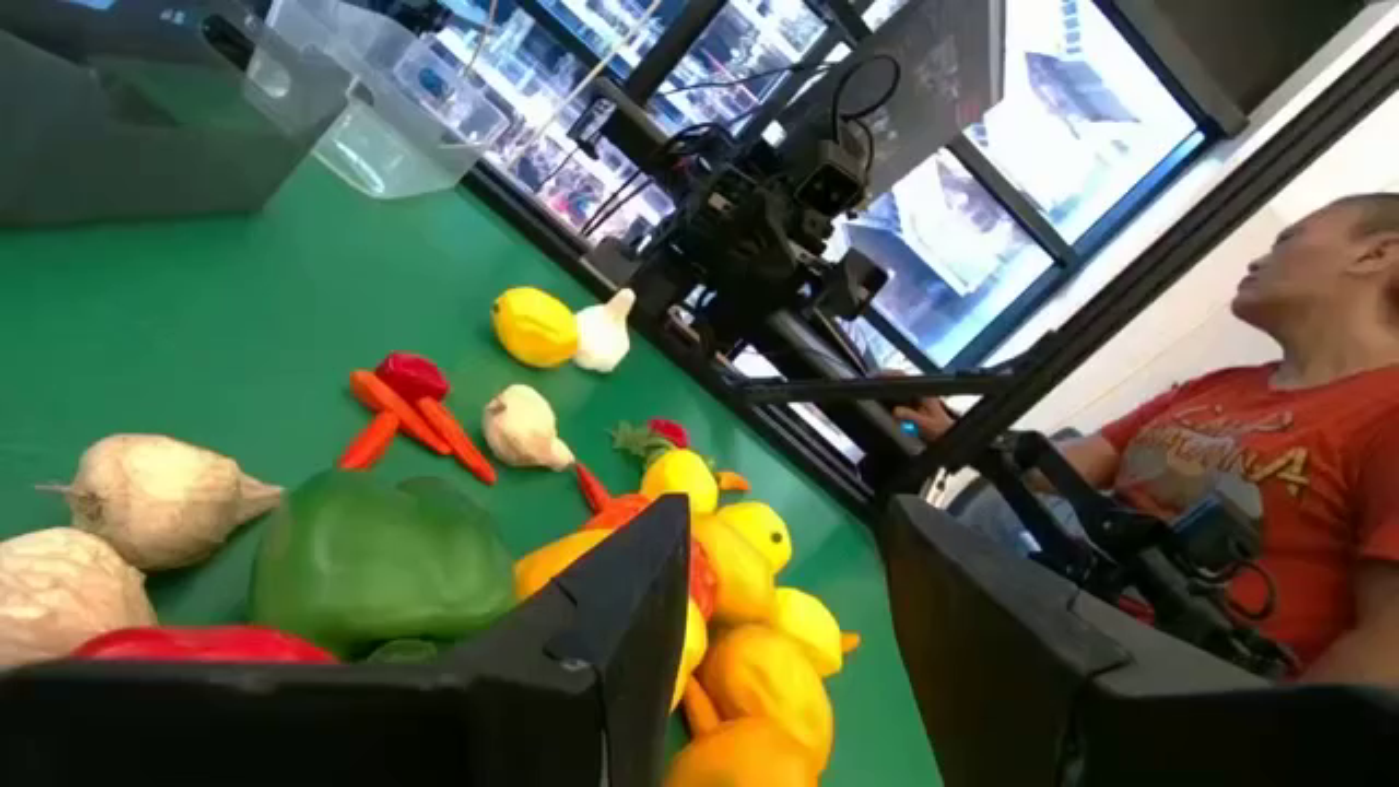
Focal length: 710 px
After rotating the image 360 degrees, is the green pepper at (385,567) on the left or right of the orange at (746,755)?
Left
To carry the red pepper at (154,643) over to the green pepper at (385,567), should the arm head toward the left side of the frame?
No
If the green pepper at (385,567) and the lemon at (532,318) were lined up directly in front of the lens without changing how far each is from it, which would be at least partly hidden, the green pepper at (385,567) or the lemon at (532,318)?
The lemon
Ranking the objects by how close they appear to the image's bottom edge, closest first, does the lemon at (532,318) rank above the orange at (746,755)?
No
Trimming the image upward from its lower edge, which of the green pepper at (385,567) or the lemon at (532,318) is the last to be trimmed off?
The lemon
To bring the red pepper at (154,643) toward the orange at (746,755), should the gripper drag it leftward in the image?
No
